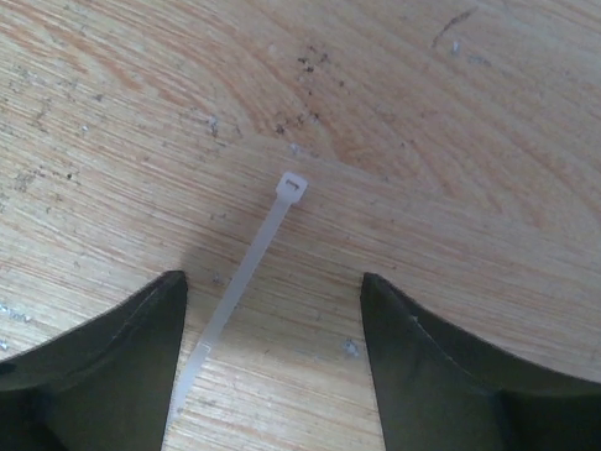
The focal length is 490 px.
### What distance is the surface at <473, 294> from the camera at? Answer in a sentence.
The camera is 0.159m from the surface at <473, 294>.

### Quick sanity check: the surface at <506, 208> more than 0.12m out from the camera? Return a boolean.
true

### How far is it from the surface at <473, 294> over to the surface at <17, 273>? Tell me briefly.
0.146m

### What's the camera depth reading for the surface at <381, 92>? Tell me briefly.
Close to 0.147m.

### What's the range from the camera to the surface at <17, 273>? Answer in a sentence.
It's roughly 0.150m from the lens.

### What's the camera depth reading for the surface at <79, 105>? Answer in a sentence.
It's 0.143m away.

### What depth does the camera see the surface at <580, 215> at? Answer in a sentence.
I'd say 0.157m.

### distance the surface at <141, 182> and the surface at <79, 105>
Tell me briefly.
Around 0.029m.

